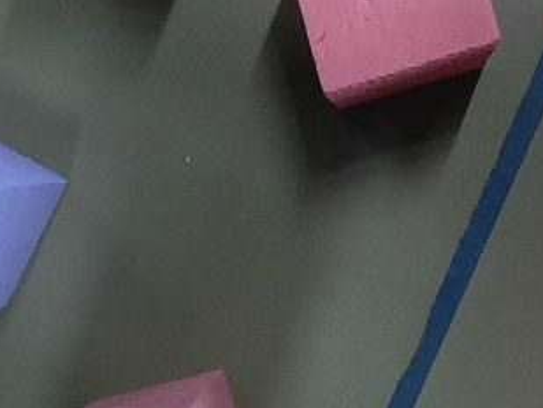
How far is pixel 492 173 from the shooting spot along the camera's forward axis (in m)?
0.312

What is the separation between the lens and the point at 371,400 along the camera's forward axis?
1.067ft

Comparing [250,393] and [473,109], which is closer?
[473,109]

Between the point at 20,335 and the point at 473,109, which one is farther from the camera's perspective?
the point at 20,335

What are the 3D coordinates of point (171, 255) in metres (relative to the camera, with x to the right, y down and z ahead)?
(-0.040, 0.021, 0.337)

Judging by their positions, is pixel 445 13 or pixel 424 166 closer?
pixel 445 13

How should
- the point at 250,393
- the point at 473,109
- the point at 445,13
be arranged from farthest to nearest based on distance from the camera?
the point at 250,393
the point at 473,109
the point at 445,13

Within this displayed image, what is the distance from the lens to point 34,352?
0.349 meters

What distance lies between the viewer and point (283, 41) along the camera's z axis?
325mm

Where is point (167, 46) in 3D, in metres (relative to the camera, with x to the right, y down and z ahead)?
(-0.041, -0.062, 0.333)

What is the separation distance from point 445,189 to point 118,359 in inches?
5.96

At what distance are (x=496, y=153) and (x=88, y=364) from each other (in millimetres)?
188

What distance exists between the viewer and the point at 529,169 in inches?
12.21

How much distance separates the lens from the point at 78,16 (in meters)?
0.339

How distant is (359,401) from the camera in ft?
1.070

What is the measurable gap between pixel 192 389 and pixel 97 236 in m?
0.075

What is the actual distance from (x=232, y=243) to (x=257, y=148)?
4.0 cm

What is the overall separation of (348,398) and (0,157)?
16.6cm

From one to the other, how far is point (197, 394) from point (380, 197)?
103 mm

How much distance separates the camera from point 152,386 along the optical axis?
0.341m

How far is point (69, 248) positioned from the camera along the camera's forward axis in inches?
13.56

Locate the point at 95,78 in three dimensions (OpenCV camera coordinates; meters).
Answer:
(-0.070, -0.050, 0.339)

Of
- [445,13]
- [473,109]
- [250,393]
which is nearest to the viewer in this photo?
[445,13]
